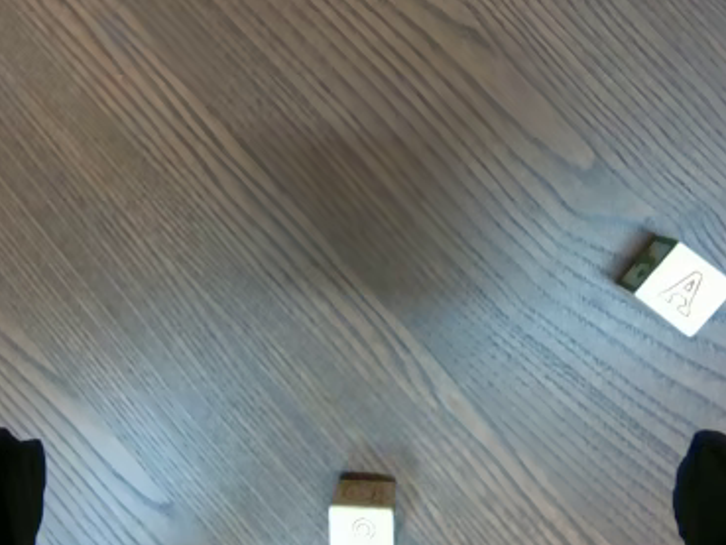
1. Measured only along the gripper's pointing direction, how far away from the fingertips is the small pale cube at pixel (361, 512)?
14.5 cm
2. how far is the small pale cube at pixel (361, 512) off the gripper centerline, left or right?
1.3 cm to the right
